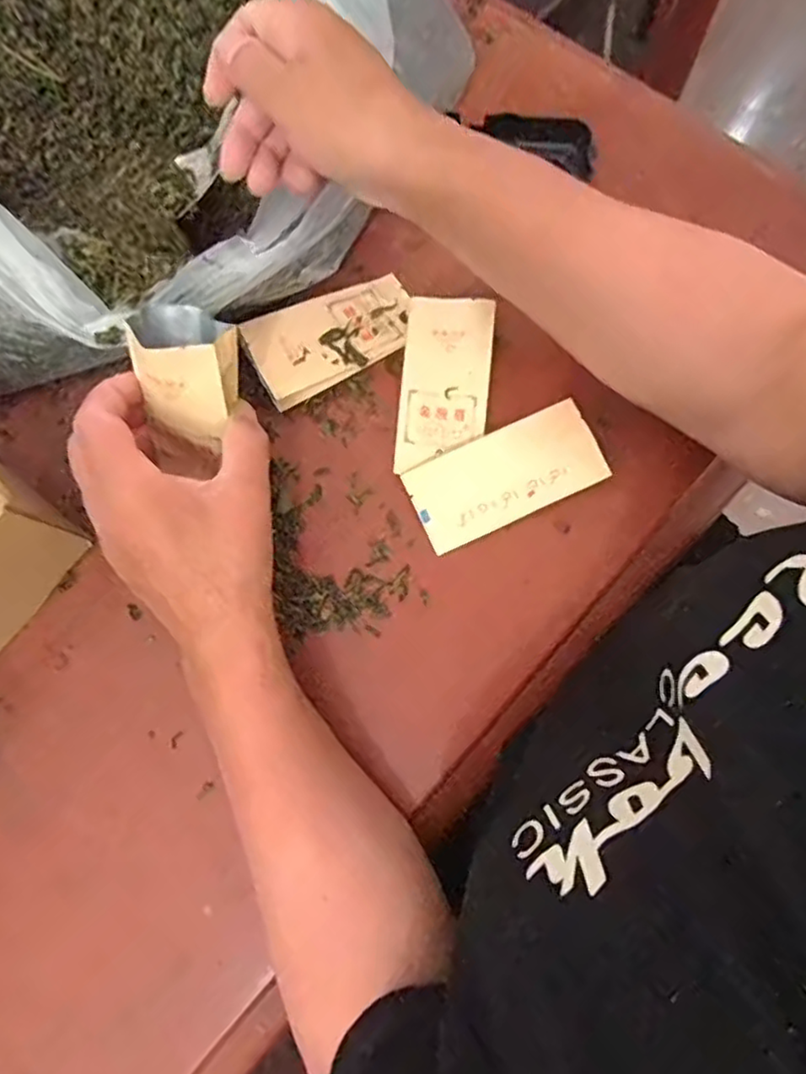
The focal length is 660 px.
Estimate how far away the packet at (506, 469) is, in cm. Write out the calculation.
Edges: (418, 517), (594, 436)
Actual size ≈ 11.3 cm
Size in the image = √((594 − 418)² + (517 − 436)²) = 194 px
Distance = focal length × actual size / size in the image = 660 × 11.3 / 194 = 38.4 cm
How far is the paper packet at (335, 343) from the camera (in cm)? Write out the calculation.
Edges: (255, 370), (409, 297)
Actual size ≈ 10.4 cm
Size in the image = √((409 − 255)² + (370 − 297)²) = 170 px
Distance = focal length × actual size / size in the image = 660 × 10.4 / 170 = 40.4 cm
